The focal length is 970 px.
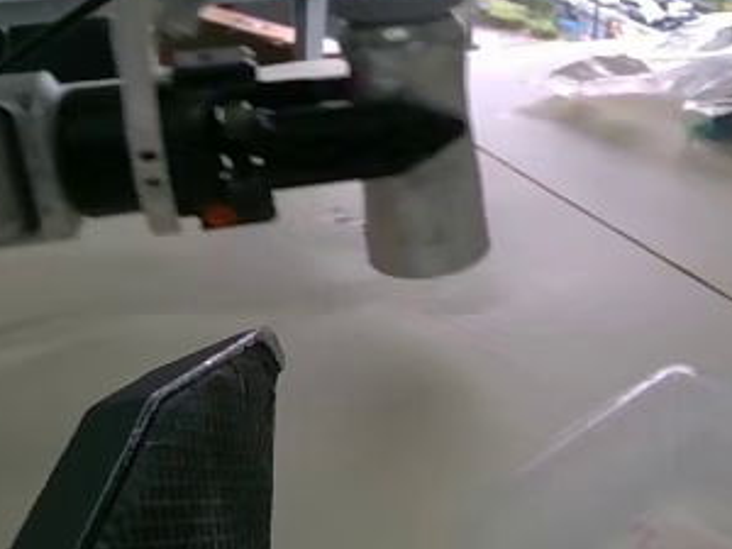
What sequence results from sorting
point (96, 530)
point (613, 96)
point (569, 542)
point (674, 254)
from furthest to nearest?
point (613, 96) > point (674, 254) > point (569, 542) > point (96, 530)

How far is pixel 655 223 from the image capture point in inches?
19.30

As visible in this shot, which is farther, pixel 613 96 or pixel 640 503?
pixel 613 96

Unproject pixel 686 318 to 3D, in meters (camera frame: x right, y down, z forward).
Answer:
(0.135, 0.018, 0.388)

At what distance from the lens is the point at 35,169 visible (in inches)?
13.05

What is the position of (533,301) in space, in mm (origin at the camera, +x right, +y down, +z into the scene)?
(71, 11, 401)

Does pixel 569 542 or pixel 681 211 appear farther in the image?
pixel 681 211

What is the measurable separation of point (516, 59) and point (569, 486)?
0.587 metres

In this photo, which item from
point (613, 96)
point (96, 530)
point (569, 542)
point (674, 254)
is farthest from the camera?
point (613, 96)

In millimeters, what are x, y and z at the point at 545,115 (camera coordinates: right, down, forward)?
(126, -111, 659)

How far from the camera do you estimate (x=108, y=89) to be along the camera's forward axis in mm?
336

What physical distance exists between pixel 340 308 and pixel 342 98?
9.4 cm

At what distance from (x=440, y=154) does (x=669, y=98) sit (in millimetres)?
409

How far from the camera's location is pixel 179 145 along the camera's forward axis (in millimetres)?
323

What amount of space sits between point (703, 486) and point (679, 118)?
43.7 centimetres

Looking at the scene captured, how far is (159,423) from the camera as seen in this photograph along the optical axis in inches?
3.15

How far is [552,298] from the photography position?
0.404 metres

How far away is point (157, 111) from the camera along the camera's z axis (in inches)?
12.60

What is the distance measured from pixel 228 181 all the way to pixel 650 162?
13.06 inches

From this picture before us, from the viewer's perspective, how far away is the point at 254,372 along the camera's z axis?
101 millimetres

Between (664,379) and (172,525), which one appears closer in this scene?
(172,525)

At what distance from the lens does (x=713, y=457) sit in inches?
11.15

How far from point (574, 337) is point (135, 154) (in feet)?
0.576
